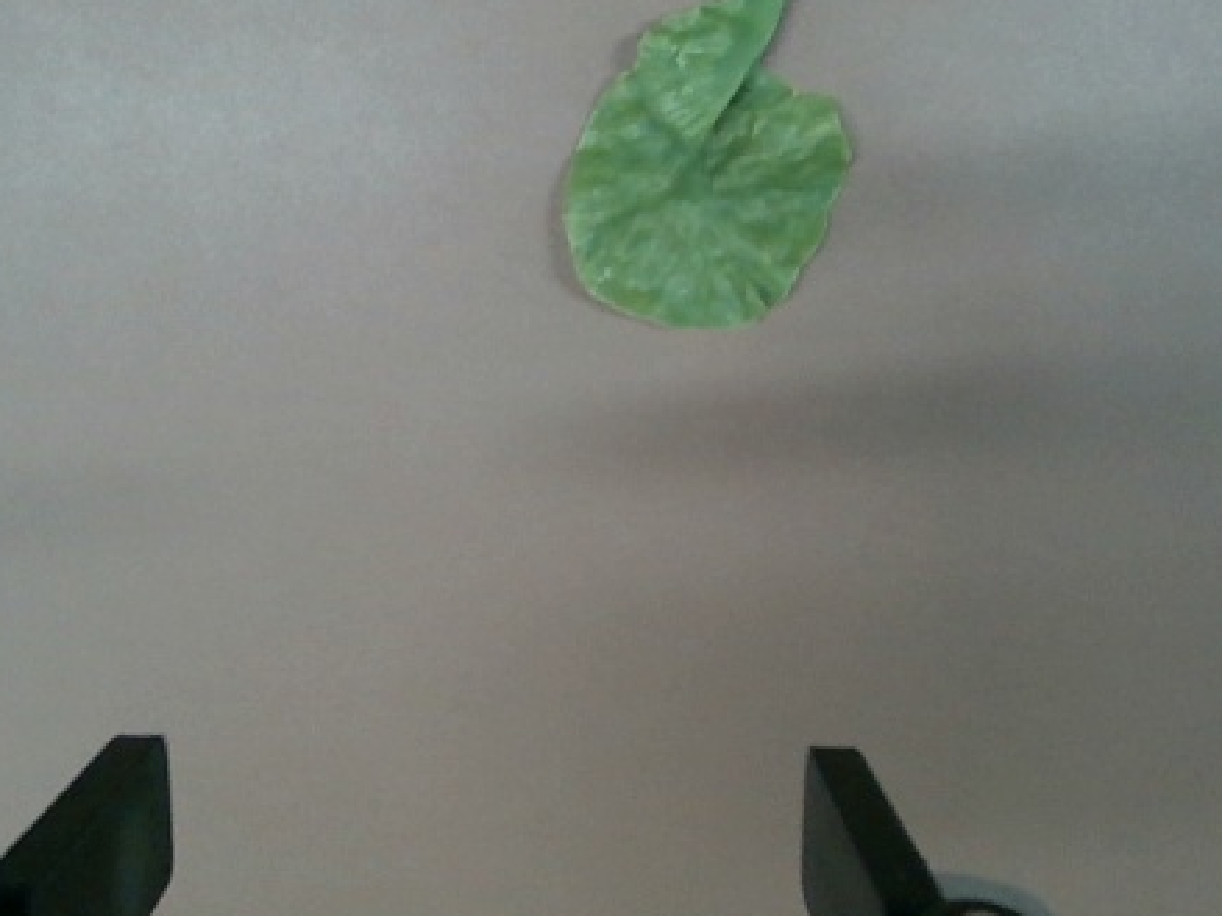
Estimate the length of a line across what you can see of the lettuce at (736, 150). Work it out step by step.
True size ≈ 9.9 cm
Edges: (610, 87), (834, 199)
Size in pixels = √((834 - 610)² + (199 - 87)²) = 250 px
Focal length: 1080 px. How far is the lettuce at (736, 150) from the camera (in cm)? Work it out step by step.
Distance = focal length × true size / size in pixels = 1080 × 9.9 / 250 = 42.8 cm
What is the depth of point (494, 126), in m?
0.429
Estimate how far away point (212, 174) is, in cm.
43.4
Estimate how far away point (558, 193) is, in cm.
43.5
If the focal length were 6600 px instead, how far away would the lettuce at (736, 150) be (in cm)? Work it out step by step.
Distance = focal length × true size / size in pixels = 6600 × 9.9 / 250 = 261.4 cm
